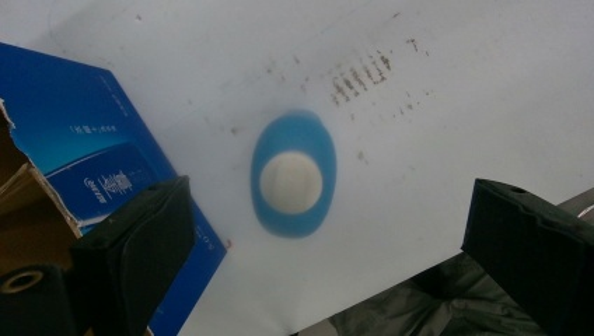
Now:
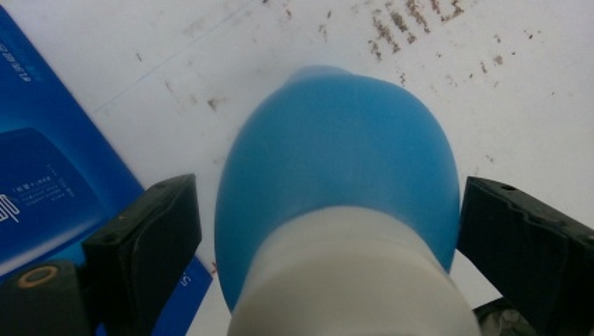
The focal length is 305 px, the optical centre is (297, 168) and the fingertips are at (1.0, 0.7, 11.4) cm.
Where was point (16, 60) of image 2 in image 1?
[121, 103]
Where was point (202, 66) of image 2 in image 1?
[228, 108]
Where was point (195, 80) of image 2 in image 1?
[223, 116]
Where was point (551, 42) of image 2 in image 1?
[440, 97]
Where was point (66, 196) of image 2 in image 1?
[149, 181]
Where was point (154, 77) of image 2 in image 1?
[198, 114]
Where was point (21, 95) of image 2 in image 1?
[123, 123]
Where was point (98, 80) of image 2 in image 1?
[163, 116]
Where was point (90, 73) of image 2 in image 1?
[158, 111]
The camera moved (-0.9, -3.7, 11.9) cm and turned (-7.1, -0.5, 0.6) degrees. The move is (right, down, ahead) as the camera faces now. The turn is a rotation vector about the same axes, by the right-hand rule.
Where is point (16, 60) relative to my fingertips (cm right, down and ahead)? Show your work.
Match in image 1: (121, 103)
Lens distortion: small
With the camera's turn undone = (121, 103) rotated by (7.1, 0.5, -0.6) degrees = (118, 65)
Shift in x = 118 - 16 = 102 px
Pixels from centre = 118 - 297 = -179 px
Depth = (focal length * move right - pixels from centre * move ahead) / shift = (305 * (-0.9) - (-179) * 11.9) / 102 = (-274.5 - (-2130.1)) / 102 = 1855.6 / 102 = 18.2 cm
Right of the camera = (x - centre x) * depth / focal length = (16 - 297) * 18.2 / 305 = -16.8 cm
Down from the camera = (y - centre y) * depth / focal length = (60 - 168) * 18.2 / 305 = -6.4 cm
Offset = (right, down, depth) - fingertips = (-16.8, -6.4, 18.2) - (1.0, 0.7, 11.4) = (-17.8, -7.1, 6.8) cm
Between the fingers? no
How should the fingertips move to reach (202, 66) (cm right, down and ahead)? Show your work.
Match in image 1: (228, 108)
Lens distortion: small
With the camera's turn undone = (228, 108) rotated by (7.1, 0.5, -0.6) degrees = (228, 68)
Shift in x = 228 - 202 = 26 px
Pixels from centre = 228 - 297 = -69 px
Depth = (focal length * move right - pixels from centre * move ahead) / shift = (305 * (-0.9) - (-69) * 11.9) / 26 = (-274.5 - (-821.1)) / 26 = 546.6 / 26 = 21.0 cm
Right of the camera = (x - centre x) * depth / focal length = (202 - 297) * 21.0 / 305 = -6.5 cm
Down from the camera = (y - centre y) * depth / focal length = (66 - 168) * 21.0 / 305 = -7.0 cm
Offset = (right, down, depth) - fingertips = (-6.5, -7.0, 21.0) - (1.0, 0.7, 11.4) = (-7.5, -7.7, 9.6) cm
Between the fingers? no
